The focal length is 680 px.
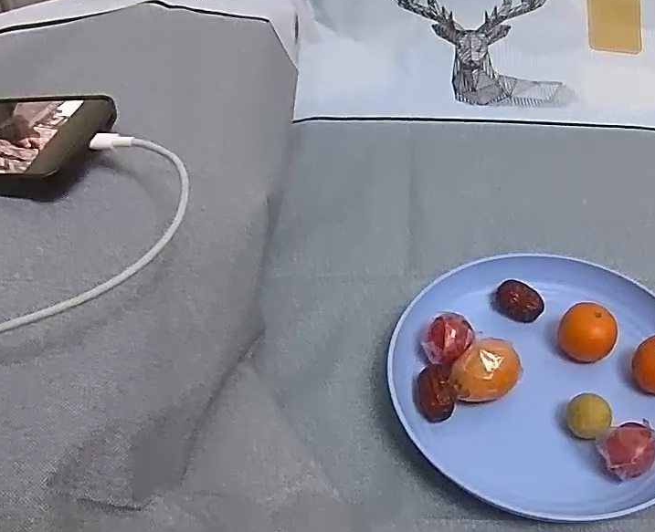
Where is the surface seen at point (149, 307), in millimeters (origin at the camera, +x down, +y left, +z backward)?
(17, 81, -304)

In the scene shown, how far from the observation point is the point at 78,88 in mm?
404

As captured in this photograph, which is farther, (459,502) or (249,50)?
(249,50)

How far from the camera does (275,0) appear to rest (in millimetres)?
583

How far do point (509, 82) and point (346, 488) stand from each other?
18.32 inches

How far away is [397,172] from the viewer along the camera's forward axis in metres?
0.563

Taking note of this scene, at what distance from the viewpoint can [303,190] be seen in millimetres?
551

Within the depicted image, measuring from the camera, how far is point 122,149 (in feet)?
1.173

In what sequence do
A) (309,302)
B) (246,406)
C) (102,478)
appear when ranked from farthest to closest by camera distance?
1. (309,302)
2. (246,406)
3. (102,478)

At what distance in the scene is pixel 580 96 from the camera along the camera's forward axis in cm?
63.6

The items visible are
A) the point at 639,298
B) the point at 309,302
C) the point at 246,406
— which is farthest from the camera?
the point at 309,302

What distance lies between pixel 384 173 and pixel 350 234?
0.262ft

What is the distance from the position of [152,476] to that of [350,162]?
363 millimetres

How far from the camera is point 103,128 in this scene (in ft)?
1.120

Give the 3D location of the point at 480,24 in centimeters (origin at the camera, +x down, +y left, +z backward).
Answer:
(-26.0, -15.4, -67.5)

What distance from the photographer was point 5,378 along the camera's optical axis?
0.250 metres

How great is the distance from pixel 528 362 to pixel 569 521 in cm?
11.5

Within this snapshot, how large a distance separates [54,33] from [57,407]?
329 millimetres

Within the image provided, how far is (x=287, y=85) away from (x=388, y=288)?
0.191m

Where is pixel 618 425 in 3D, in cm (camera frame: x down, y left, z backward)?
(8.4, -16.0, -34.3)

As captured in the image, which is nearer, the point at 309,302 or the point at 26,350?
the point at 26,350

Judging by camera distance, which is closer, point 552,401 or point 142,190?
point 142,190

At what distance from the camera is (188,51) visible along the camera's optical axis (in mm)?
460
